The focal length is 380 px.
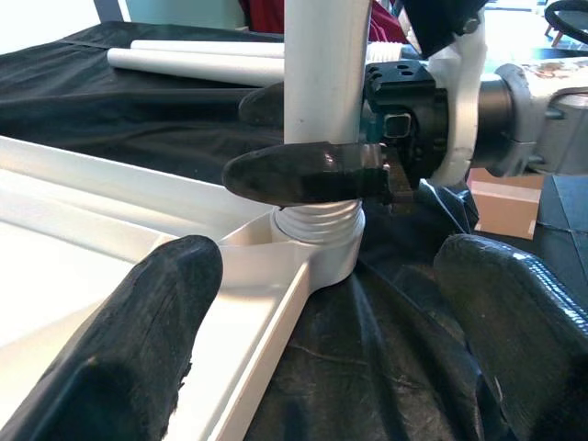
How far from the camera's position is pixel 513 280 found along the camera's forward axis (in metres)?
0.072

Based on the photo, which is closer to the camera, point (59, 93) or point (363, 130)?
point (363, 130)

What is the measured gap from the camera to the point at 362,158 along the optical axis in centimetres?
16.2

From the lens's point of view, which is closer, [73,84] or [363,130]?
[363,130]

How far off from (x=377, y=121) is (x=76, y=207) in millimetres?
212

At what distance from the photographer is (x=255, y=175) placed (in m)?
0.164

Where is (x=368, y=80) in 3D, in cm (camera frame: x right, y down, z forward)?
(3.3, -6.5, 17.2)

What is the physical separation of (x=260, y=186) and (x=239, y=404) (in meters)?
0.090

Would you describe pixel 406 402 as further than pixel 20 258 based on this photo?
No

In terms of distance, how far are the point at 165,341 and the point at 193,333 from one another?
0.050 ft

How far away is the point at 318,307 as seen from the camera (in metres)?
0.204

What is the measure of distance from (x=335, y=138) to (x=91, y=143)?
31.5cm

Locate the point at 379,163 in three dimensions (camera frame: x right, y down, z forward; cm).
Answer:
(3.6, -2.6, 16.5)

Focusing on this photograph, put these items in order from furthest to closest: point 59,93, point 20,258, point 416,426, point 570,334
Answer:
1. point 59,93
2. point 20,258
3. point 416,426
4. point 570,334

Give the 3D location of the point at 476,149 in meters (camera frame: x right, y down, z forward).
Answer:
(0.086, -0.035, 0.180)

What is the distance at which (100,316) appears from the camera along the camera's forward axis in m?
0.064

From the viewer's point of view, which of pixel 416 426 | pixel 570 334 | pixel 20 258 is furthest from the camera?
pixel 20 258

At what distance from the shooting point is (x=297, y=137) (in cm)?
18.1

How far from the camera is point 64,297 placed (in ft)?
0.694

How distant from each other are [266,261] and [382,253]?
0.078 meters

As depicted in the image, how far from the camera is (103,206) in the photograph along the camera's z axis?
0.264 metres

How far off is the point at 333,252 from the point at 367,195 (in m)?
0.043

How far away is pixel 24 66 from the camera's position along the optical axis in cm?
58.6
